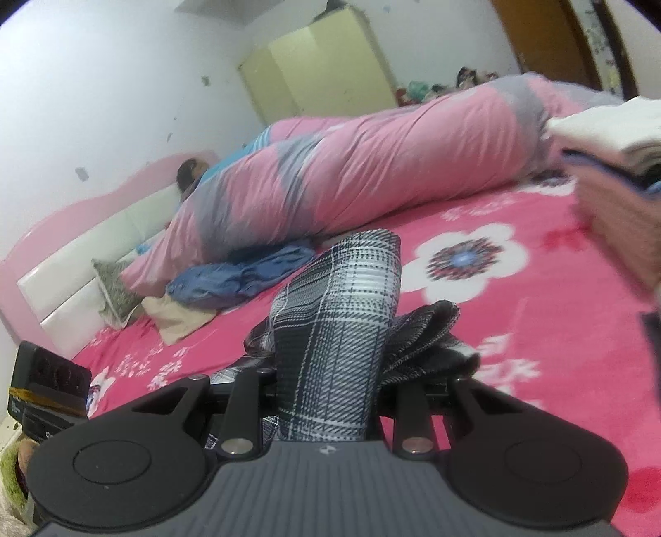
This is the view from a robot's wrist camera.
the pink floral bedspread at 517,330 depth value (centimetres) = 30.8
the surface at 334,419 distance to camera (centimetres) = 7.2
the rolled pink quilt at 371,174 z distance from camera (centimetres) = 66.9
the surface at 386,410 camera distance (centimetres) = 8.3
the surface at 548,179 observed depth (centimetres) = 60.8
